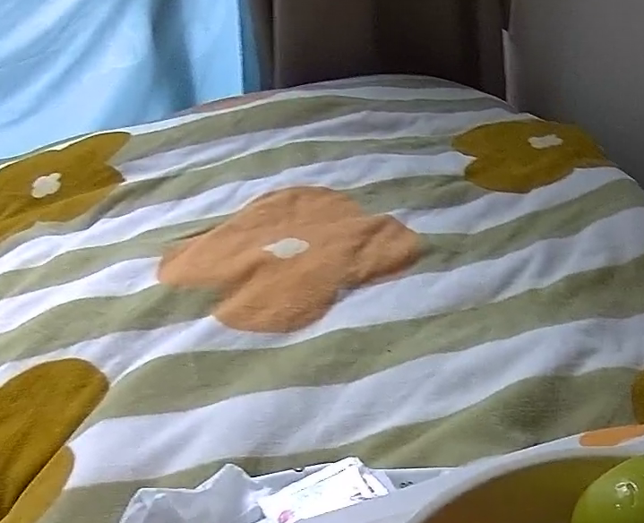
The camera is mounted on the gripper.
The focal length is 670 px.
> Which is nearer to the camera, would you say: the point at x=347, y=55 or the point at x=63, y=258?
Between the point at x=347, y=55 and the point at x=63, y=258, the one that comes first in depth is the point at x=63, y=258.
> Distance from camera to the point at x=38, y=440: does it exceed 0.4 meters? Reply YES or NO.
YES
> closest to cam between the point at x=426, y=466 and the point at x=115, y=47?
Of the two, the point at x=426, y=466 and the point at x=115, y=47, the one nearest the camera is the point at x=426, y=466.
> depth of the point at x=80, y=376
From the lens, the point at x=80, y=376 is about 0.605 meters away.
